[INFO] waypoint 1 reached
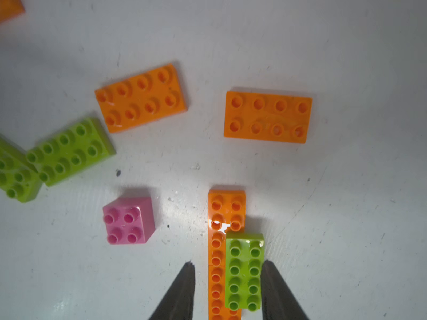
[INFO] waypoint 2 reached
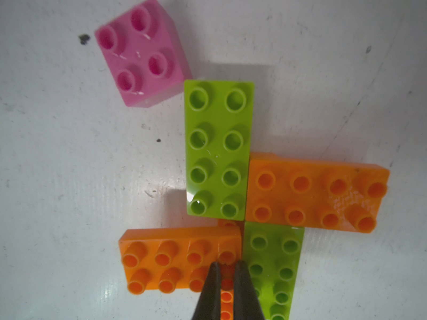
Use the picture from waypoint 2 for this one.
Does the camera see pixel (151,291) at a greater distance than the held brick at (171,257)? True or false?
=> true
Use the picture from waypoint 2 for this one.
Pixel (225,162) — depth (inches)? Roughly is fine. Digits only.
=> 3
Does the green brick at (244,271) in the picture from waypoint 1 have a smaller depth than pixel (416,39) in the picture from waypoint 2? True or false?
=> false
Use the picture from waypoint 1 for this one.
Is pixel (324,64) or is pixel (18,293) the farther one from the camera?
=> pixel (18,293)
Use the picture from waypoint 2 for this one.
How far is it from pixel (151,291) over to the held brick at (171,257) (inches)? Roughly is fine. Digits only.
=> 3
